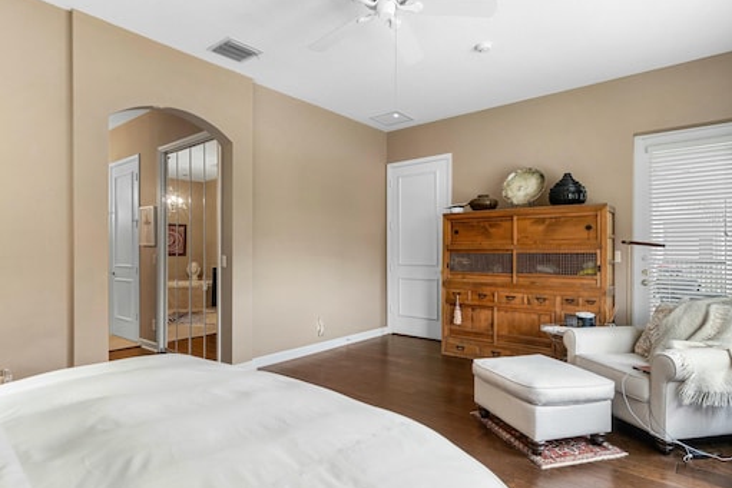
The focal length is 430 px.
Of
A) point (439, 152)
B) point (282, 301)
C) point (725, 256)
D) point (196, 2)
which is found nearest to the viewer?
point (196, 2)

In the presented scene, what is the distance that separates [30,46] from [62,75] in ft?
0.71

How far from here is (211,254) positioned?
4396 mm

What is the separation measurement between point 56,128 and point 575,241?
418cm

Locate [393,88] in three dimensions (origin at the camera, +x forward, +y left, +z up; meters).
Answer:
(4.37, -0.28, 1.58)

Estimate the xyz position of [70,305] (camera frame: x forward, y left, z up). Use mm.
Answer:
(2955, 2034, -427)

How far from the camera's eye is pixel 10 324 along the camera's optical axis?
8.86ft

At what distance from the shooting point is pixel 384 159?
597 cm

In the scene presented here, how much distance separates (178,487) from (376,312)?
499 centimetres

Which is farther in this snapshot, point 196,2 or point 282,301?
point 282,301

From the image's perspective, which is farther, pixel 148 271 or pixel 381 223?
pixel 381 223

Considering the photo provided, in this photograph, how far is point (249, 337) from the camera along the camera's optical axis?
4.11m

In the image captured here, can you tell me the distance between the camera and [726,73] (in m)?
3.56

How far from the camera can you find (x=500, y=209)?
14.7 ft

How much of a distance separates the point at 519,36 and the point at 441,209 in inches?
95.2

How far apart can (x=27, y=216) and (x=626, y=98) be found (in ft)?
16.2

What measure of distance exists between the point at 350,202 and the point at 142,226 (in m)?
2.45

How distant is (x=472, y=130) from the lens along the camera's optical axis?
5148 millimetres

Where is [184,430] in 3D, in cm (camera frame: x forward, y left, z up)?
(107, 46, -47)

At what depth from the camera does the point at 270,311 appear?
14.5 feet

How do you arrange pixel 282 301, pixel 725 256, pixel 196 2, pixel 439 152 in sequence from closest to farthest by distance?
pixel 196 2
pixel 725 256
pixel 282 301
pixel 439 152

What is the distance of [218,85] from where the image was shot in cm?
386
